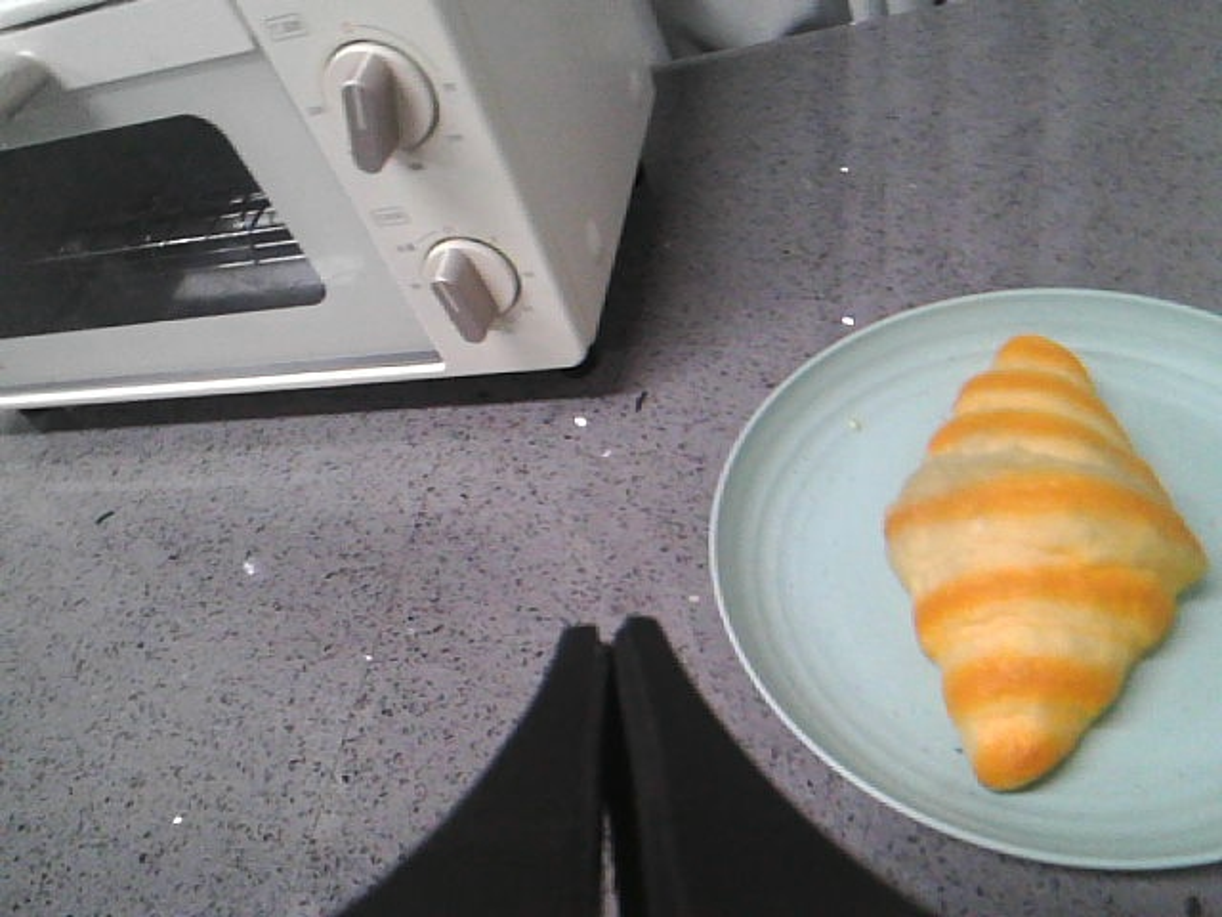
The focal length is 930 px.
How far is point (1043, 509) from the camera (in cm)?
25.6
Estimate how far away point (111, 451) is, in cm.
47.2
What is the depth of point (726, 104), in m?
0.547
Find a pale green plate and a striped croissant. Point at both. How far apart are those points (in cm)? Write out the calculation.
Pale green plate: at (800, 574), depth ≈ 31.7 cm
Striped croissant: at (1037, 549), depth ≈ 25.4 cm
Gap in the image plane ≈ 5.4 cm
Depth gap = 31.7 - 25.4 = 6.3 cm
Total distance = √(gap in the image plane² + depth gap²) = √(5.4² + 6.3²) = 8.3 cm
